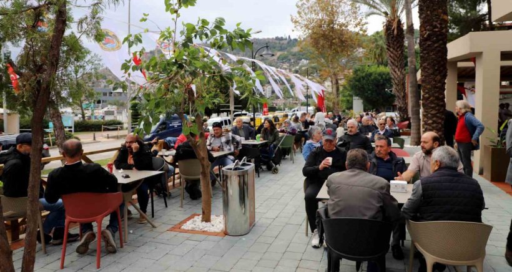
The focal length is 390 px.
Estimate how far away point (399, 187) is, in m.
4.141
